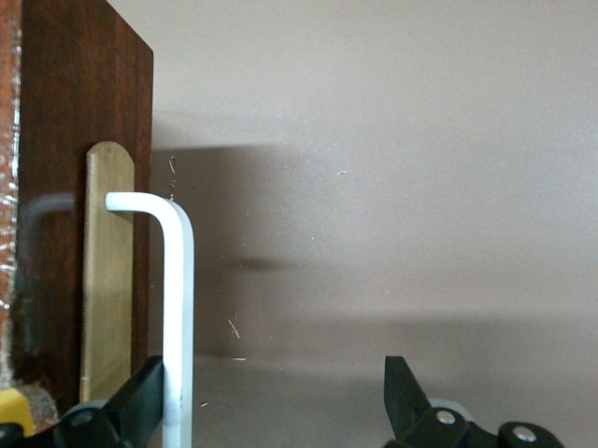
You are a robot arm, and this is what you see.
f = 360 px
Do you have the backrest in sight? no
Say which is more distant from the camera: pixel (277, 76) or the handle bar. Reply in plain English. Pixel (277, 76) is further away.
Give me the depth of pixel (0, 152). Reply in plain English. That's 12.3 centimeters.
